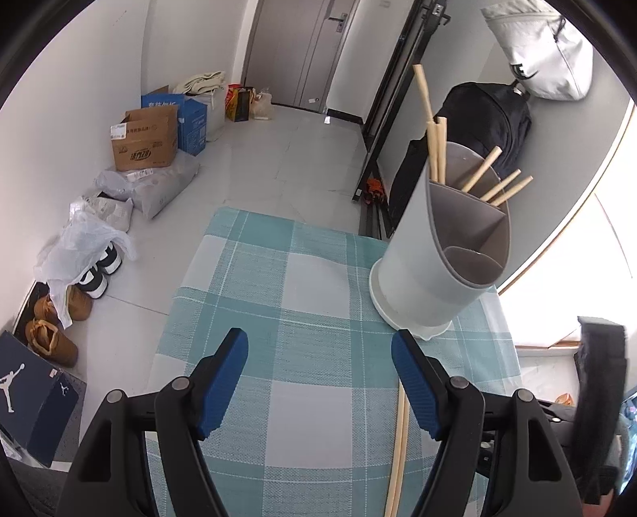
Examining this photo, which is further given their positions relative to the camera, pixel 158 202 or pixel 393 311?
pixel 158 202

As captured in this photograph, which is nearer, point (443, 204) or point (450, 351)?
point (443, 204)

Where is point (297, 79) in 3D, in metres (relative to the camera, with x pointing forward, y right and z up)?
(1.890, -0.197, 1.700)

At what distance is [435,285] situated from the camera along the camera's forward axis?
0.618 feet

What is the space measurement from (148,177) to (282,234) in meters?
0.815

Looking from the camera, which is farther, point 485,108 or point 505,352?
point 485,108

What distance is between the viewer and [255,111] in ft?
5.279

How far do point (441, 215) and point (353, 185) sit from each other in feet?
3.719

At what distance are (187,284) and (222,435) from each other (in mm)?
145

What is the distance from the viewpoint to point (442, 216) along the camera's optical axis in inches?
8.05

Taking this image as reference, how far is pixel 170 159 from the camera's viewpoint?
2.727 ft

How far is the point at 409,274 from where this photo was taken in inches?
8.16

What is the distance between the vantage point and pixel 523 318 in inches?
19.79

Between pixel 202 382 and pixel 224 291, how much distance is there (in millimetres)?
166

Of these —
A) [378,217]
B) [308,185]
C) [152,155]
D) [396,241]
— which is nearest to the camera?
[396,241]

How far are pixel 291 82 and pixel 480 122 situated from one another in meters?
2.195

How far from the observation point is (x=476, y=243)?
22.4cm

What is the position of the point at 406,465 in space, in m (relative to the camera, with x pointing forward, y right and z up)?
(0.152, 0.079, -0.182)

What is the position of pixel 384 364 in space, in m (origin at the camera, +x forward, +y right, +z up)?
(0.220, 0.064, -0.102)

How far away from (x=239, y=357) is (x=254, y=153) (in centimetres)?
136.8

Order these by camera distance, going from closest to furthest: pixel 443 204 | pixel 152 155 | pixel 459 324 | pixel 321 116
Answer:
pixel 443 204 → pixel 459 324 → pixel 152 155 → pixel 321 116

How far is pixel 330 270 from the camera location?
282 millimetres

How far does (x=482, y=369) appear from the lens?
236 millimetres
